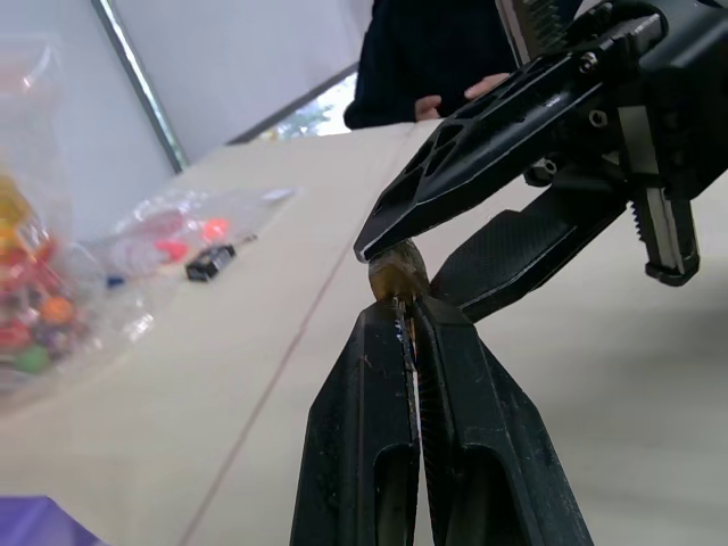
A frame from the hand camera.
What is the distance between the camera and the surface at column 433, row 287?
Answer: ~13.2 centimeters
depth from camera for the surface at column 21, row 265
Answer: ~34.3 centimeters
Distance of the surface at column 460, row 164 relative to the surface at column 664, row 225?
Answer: ~7.0 centimeters
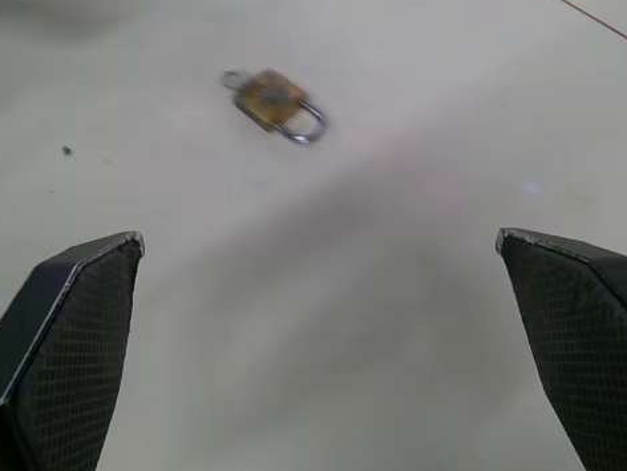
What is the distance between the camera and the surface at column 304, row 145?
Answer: ~21.1 centimeters
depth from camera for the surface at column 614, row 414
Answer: ~7.3 centimeters
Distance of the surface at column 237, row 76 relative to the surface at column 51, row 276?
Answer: ~17.9 centimeters
